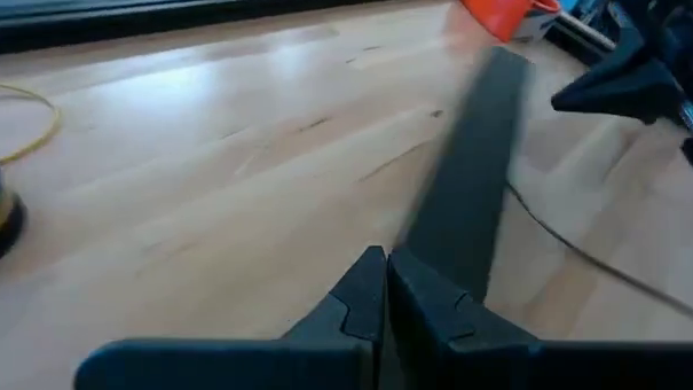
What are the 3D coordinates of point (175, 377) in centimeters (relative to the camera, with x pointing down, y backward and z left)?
(1.8, -3.5, 1.6)

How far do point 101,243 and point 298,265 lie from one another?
0.371 ft

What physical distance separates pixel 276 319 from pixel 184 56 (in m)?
0.25

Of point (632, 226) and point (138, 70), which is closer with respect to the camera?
point (138, 70)

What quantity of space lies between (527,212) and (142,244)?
298 mm

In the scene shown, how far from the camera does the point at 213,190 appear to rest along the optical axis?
9.92 inches

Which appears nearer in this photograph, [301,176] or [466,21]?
[301,176]

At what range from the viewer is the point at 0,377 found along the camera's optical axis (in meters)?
0.16

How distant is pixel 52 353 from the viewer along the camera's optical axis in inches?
6.72

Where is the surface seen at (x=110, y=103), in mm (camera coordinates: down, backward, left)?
(-68, -276, 176)

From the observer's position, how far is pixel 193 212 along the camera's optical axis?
0.24m

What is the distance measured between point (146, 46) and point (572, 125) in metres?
0.47

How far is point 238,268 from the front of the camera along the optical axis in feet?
0.73

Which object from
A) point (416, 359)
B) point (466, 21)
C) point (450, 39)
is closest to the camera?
point (416, 359)

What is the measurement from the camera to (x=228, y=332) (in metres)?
0.20

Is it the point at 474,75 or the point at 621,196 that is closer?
the point at 621,196

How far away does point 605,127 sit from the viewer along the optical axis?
0.47 m

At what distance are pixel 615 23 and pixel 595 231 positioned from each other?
0.674 feet

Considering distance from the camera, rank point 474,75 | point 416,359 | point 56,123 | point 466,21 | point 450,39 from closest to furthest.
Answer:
point 416,359
point 56,123
point 474,75
point 450,39
point 466,21

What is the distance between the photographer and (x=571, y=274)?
0.29 metres

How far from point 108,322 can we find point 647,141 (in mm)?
602

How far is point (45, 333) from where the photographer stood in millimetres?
175

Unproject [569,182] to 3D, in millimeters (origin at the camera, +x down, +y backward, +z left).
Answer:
(-12, -370, -224)
